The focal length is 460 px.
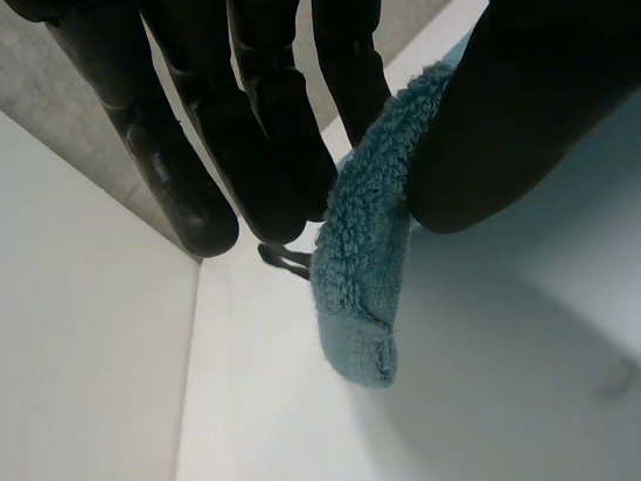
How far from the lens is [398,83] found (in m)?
0.583

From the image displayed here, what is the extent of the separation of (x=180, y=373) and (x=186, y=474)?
131 millimetres

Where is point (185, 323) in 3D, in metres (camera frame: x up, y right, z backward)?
(-0.097, -0.157, -0.532)

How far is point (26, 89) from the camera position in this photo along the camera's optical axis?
0.593m

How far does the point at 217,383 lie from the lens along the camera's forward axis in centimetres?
39.4

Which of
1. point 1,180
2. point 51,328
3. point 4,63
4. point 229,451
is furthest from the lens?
point 4,63

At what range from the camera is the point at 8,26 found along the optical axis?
56.5cm

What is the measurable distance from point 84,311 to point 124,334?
0.139 feet

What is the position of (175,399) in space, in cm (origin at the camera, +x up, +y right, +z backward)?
(-14.7, -13.3, -42.1)

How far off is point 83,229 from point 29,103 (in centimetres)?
20.9

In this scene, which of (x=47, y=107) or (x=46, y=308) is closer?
(x=46, y=308)

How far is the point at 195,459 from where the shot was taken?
0.341 metres

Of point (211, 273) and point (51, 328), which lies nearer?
point (51, 328)

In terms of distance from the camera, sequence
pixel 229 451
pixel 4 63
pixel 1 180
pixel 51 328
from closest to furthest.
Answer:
pixel 229 451 → pixel 51 328 → pixel 1 180 → pixel 4 63

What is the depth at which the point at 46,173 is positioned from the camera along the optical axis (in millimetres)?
554

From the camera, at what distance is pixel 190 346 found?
1.633ft

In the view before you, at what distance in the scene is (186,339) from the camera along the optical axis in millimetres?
511

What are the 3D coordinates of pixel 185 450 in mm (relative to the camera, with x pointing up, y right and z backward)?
(-168, -108, -364)

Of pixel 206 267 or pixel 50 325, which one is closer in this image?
pixel 50 325

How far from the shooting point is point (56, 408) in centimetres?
33.0

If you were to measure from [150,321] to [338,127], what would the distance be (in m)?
0.351

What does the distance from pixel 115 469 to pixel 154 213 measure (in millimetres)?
423

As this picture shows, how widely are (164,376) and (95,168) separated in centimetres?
35.0
